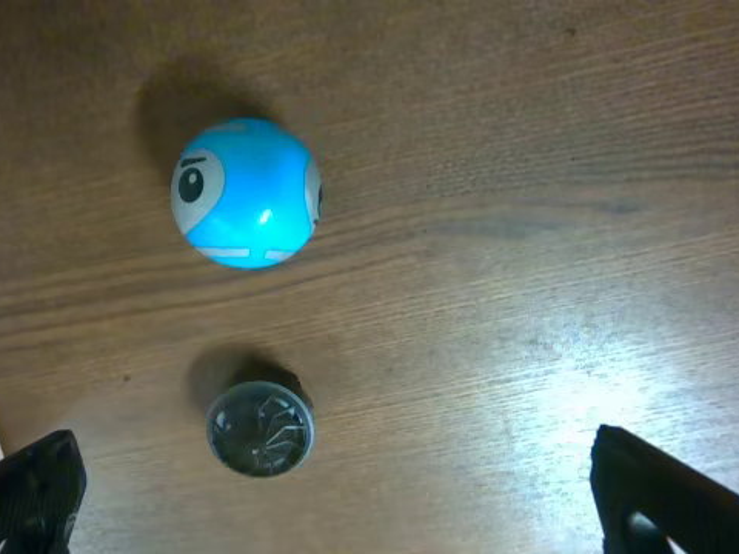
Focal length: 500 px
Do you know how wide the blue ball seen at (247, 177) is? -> Around 2.2 inches across.
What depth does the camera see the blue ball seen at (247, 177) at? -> About 7.0 inches.
